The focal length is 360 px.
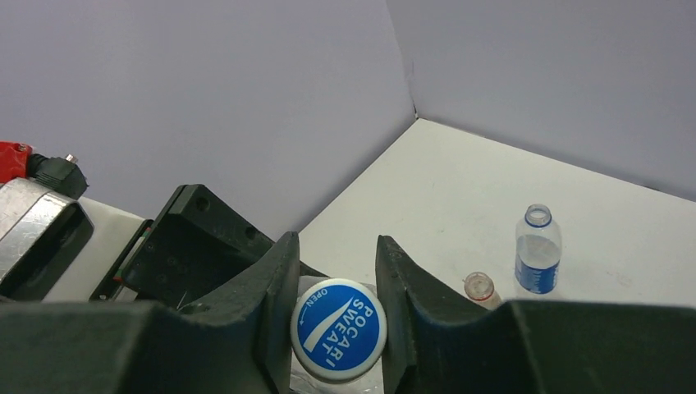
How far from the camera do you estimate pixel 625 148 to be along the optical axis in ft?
2.12

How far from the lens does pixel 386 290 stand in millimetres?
109

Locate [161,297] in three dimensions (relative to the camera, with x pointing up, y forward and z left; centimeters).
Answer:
(-5.3, 18.4, 9.6)

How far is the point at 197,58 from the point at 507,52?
56.9 cm

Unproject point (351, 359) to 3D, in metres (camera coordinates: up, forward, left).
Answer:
(-0.046, 0.100, -0.002)

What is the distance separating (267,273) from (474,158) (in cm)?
82.6

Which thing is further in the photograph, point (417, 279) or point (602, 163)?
point (602, 163)

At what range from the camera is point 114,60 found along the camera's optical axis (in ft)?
1.72

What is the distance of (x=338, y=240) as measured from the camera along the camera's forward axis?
0.83 m

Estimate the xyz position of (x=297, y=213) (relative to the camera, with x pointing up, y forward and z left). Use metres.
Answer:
(-0.042, 0.873, 0.117)

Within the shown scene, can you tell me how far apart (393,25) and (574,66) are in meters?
0.41

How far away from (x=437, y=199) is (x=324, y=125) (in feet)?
1.01

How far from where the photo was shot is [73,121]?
1.705 ft

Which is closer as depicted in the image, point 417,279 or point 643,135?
point 417,279

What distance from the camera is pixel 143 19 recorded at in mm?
528

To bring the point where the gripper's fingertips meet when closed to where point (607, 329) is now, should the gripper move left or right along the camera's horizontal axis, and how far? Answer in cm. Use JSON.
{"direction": "right", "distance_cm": 2.7}

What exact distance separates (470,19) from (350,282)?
72.6 centimetres

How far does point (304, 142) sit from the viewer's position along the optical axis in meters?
0.81

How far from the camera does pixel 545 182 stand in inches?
29.17

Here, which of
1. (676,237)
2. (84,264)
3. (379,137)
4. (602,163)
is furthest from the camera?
(379,137)

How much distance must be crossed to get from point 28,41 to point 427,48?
2.347 ft

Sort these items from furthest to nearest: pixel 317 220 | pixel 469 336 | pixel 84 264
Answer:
pixel 317 220
pixel 84 264
pixel 469 336

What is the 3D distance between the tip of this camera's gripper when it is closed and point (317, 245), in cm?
69.7

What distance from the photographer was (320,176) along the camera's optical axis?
875 millimetres

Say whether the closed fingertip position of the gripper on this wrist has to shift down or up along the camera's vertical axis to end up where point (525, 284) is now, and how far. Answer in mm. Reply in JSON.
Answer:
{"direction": "down", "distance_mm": 114}

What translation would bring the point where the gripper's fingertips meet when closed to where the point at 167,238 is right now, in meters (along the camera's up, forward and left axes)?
(-0.004, 0.040, 0.092)

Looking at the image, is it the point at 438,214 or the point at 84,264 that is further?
the point at 438,214
